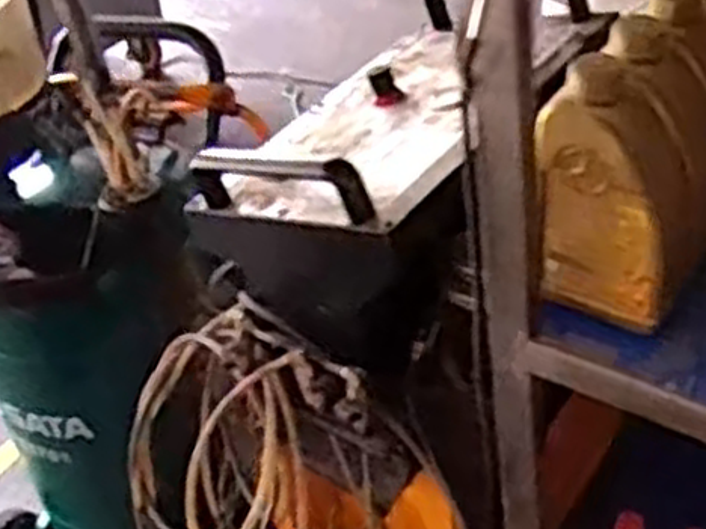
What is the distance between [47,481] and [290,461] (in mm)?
672

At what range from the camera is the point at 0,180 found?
149.9 cm

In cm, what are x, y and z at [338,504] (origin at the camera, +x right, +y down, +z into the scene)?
(-1.7, 29.7, 138.8)

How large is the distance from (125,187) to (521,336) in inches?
24.05

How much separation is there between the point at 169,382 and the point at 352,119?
37.5 cm

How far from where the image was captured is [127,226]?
1.36 m

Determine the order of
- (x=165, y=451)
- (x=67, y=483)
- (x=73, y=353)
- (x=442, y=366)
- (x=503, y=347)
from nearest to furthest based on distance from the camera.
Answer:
(x=503, y=347) < (x=442, y=366) < (x=165, y=451) < (x=73, y=353) < (x=67, y=483)

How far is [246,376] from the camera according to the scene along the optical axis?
114.5cm

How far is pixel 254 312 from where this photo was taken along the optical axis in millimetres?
1161

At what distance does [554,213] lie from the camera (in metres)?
0.86

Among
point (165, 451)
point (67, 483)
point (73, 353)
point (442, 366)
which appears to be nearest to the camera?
point (442, 366)

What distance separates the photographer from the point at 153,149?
1.63 meters

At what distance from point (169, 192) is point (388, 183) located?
0.41 metres

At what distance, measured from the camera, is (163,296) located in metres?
1.45

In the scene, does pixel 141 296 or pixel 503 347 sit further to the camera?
pixel 141 296

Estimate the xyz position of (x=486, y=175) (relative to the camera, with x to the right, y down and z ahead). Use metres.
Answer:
(0.099, -0.066, 0.811)

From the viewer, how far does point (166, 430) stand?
1322 mm

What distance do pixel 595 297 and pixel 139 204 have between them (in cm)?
66.5

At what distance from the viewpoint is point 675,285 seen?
892 millimetres

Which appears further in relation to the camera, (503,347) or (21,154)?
(21,154)

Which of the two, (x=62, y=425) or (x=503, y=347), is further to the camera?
(x=62, y=425)

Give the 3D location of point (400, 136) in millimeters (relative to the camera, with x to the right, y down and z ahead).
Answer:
(48, -130, 1107)

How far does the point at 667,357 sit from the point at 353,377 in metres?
0.34
